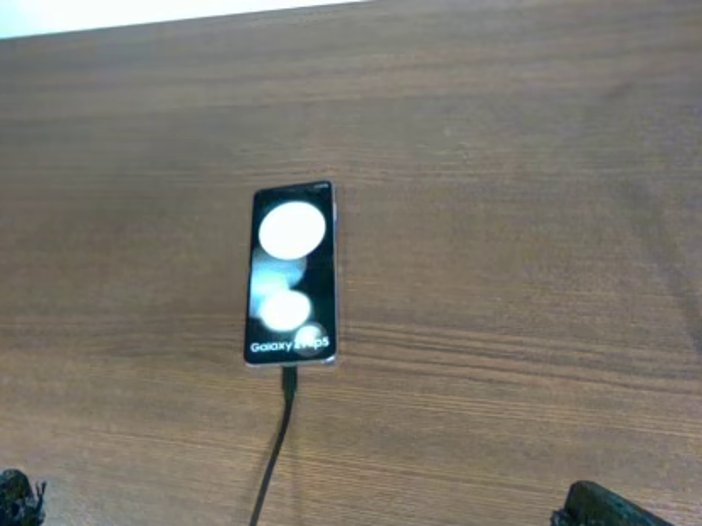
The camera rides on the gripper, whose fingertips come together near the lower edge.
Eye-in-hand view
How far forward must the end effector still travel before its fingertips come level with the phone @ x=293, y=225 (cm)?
About 37.7 cm.
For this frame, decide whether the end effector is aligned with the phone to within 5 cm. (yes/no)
No.
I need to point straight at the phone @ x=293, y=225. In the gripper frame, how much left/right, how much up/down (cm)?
Left: 0.9 cm / down: 6.2 cm.
